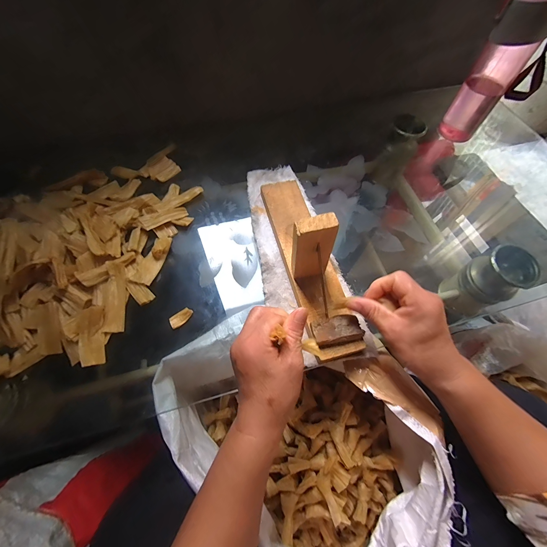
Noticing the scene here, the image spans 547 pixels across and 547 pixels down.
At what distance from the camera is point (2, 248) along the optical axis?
1.129 feet

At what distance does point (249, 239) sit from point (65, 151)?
0.35 m

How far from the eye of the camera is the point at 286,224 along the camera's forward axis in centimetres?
38.9

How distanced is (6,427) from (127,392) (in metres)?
0.25

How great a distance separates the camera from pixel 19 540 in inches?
9.32

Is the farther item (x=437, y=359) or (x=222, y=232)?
(x=222, y=232)

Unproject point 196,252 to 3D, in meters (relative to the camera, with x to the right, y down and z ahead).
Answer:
(-0.112, -0.030, 0.393)

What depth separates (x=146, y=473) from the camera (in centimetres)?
33.1

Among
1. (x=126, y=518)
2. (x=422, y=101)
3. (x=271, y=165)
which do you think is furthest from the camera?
(x=422, y=101)

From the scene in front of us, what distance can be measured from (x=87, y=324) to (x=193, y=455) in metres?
0.22

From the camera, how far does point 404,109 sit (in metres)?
0.56

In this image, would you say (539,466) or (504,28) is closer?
(539,466)

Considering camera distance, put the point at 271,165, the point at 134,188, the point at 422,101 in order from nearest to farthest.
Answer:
the point at 134,188 → the point at 271,165 → the point at 422,101

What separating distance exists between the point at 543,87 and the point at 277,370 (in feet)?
5.42

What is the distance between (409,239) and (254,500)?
0.38 metres

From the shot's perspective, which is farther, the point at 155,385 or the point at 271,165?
the point at 271,165

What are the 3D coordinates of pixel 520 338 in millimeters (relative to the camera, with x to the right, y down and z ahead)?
(475, 125, 519)

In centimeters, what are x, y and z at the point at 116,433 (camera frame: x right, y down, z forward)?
(-31.0, 31.6, 53.5)

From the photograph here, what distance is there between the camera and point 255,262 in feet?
1.28

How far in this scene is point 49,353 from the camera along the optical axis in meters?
0.32

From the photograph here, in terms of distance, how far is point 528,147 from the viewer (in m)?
1.16

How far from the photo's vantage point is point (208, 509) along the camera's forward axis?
224 millimetres

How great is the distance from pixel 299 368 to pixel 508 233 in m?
0.56
